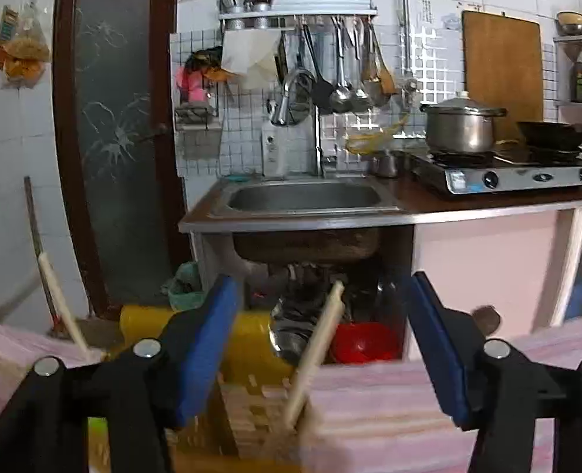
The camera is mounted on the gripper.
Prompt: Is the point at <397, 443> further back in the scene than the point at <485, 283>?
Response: No

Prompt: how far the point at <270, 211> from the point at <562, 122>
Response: 149.6 cm

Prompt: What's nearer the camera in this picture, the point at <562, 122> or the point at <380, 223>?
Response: The point at <380, 223>

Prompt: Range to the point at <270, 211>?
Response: 97.4 cm

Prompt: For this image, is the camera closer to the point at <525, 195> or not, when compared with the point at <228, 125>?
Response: Yes

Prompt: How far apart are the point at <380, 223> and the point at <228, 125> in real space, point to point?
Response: 79.3 cm

